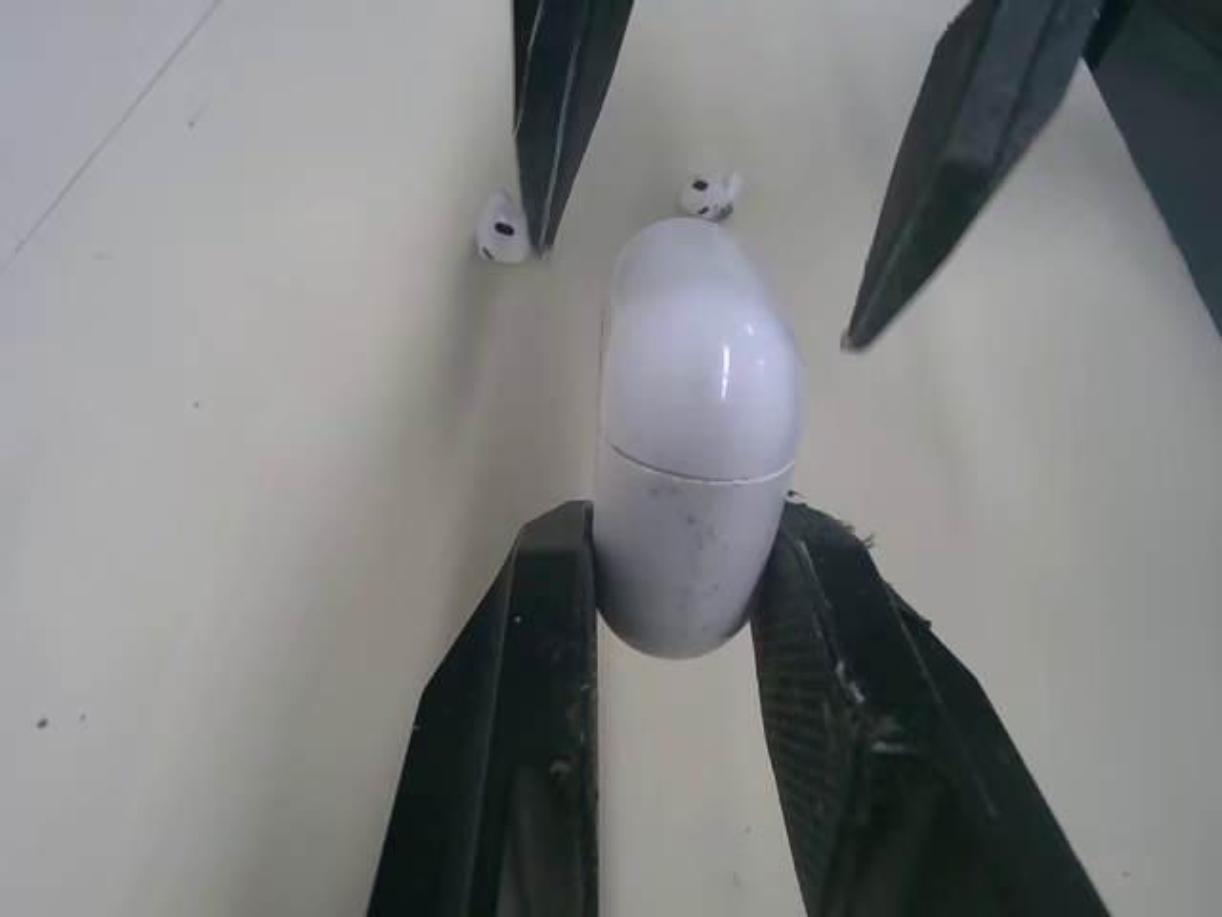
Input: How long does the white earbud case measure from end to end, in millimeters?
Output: roughly 48mm
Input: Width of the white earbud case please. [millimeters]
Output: roughly 19mm
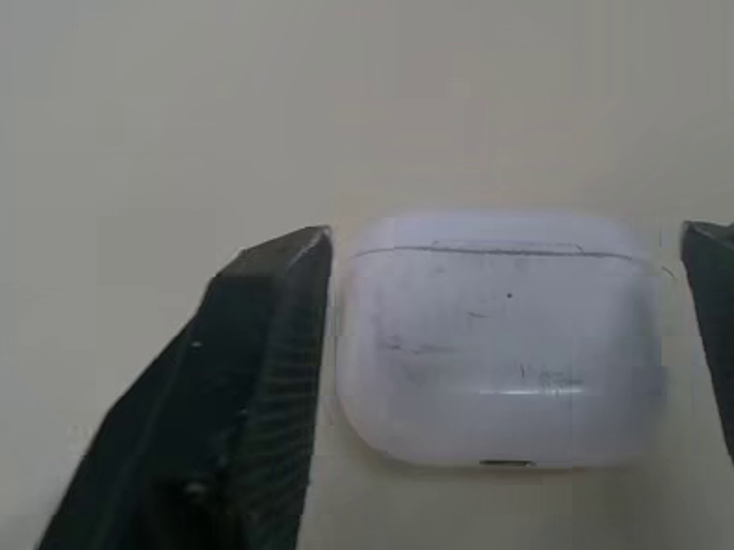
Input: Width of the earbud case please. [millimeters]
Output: roughly 47mm
